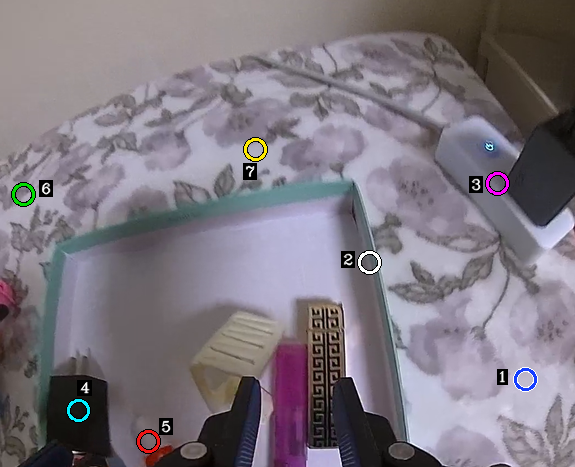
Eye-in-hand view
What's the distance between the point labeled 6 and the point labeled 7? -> 11.3 in
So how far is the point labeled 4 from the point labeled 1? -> 11.1 in
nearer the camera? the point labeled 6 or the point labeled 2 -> the point labeled 2
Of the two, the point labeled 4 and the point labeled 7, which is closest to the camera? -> the point labeled 4
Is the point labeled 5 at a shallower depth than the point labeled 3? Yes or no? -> yes
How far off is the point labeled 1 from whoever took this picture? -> 6.3 in
